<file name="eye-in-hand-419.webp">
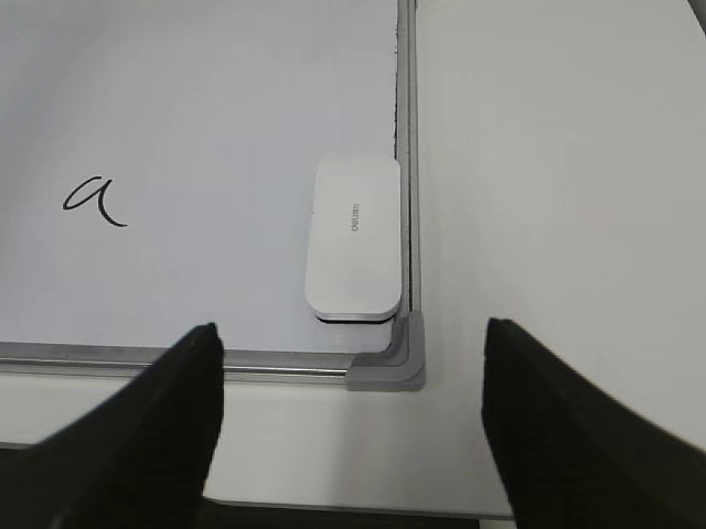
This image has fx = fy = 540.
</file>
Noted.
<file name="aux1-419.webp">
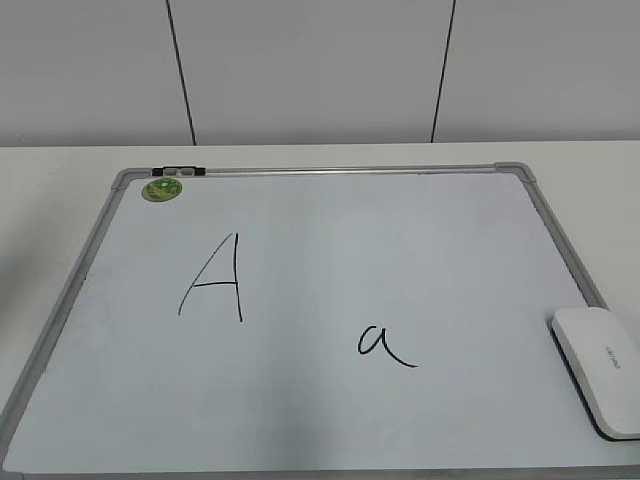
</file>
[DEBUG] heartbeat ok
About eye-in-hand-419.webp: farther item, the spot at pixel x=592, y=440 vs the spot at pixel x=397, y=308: the spot at pixel x=397, y=308
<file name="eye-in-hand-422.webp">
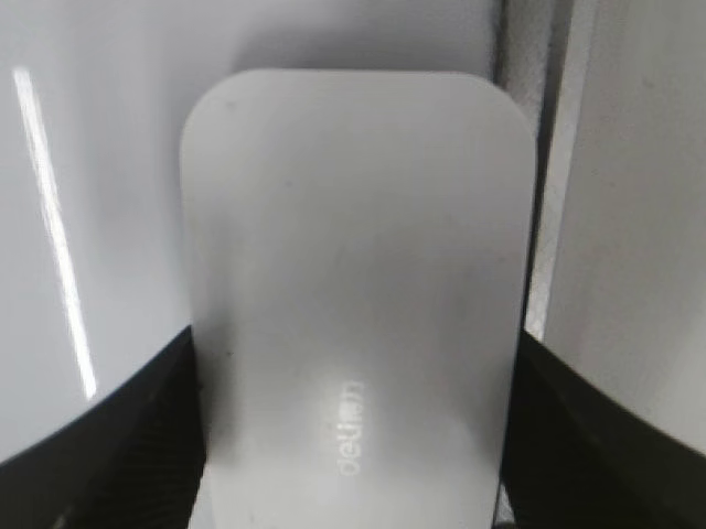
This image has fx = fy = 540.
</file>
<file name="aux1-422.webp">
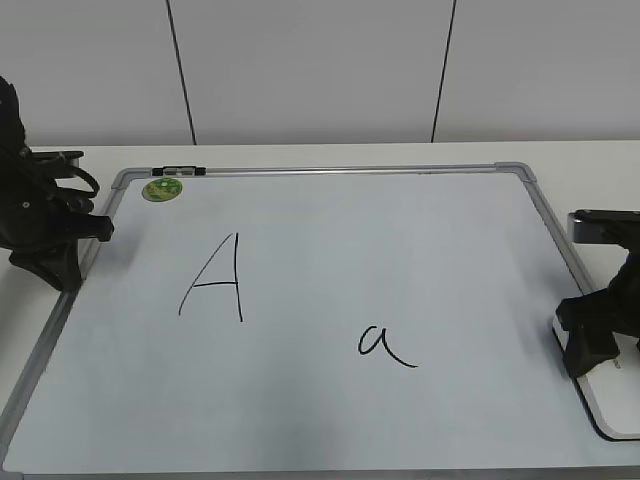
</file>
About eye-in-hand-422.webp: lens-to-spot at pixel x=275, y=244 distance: 9.5cm
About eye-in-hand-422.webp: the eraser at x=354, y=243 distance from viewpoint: 9.4cm
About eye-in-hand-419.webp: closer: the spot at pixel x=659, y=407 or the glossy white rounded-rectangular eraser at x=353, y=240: the spot at pixel x=659, y=407
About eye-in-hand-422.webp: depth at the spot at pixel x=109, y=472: 6.8cm
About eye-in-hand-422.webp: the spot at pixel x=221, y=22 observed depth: 12.1cm
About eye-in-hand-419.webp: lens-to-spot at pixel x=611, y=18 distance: 53.7cm
